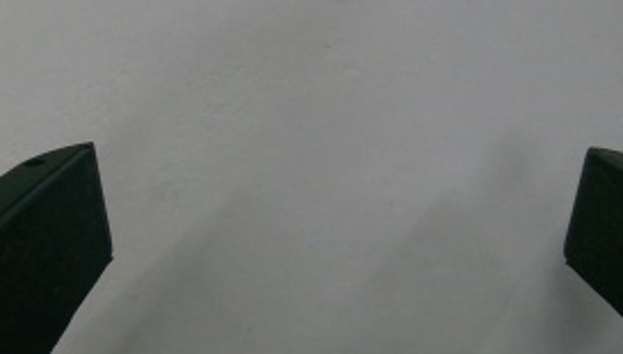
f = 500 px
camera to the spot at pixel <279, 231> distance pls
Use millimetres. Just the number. 121
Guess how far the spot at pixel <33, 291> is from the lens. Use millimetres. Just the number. 70
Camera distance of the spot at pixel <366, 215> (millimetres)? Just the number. 121
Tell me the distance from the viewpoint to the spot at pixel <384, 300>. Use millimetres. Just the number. 114
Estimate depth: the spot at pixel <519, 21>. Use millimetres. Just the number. 136
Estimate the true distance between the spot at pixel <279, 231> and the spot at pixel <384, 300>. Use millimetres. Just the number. 30
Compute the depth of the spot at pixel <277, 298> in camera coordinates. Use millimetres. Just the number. 116
